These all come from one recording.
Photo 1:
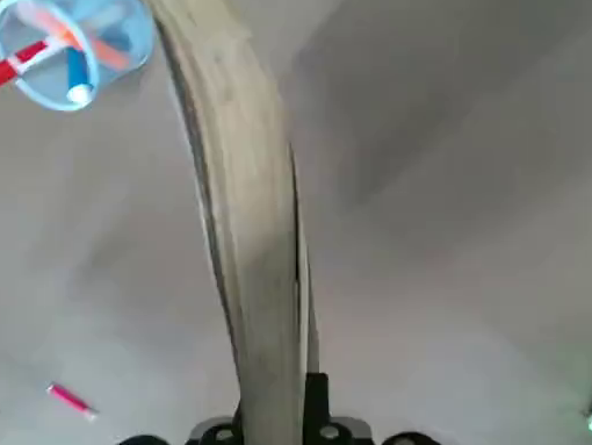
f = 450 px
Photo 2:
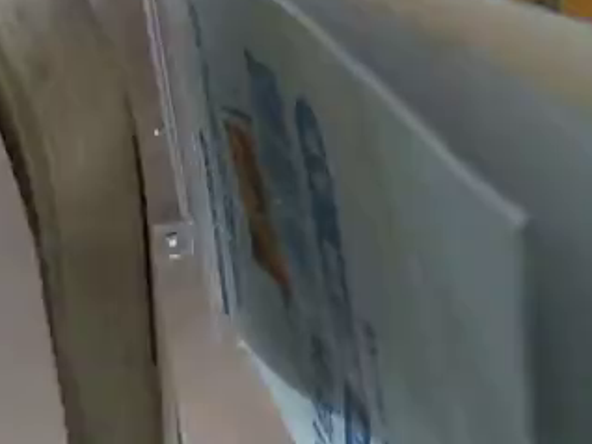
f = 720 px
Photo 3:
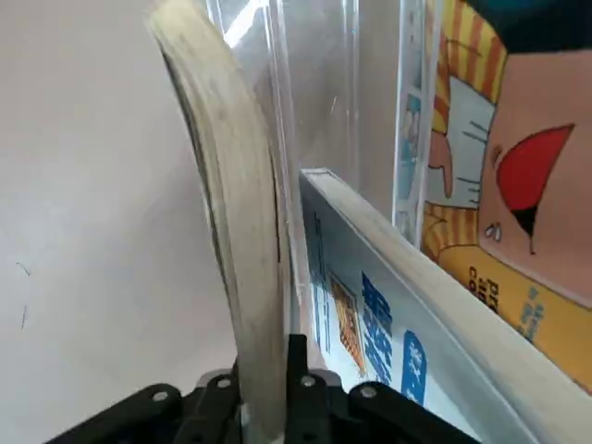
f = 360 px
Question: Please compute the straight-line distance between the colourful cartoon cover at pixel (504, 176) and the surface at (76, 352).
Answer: Estimated: 0.526 m.

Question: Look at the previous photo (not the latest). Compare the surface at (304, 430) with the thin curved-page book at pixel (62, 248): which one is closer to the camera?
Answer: I'd say the thin curved-page book at pixel (62, 248).

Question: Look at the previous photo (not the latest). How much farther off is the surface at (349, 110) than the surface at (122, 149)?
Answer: I'd say 0.030 m.

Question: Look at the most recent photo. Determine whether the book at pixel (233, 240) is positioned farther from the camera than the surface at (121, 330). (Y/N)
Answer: N

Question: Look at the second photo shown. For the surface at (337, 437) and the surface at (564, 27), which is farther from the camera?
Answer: I think the surface at (337, 437).

